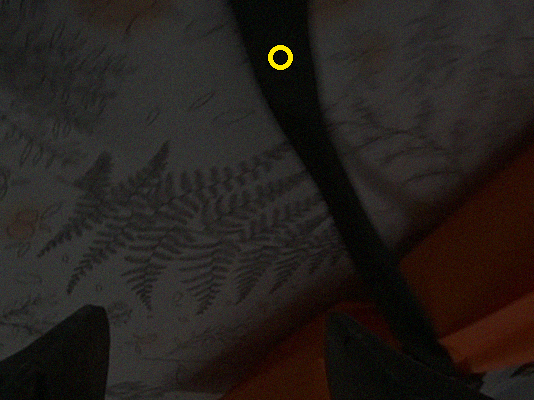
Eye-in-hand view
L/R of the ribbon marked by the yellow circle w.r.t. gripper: right
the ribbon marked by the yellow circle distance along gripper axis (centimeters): 6.6
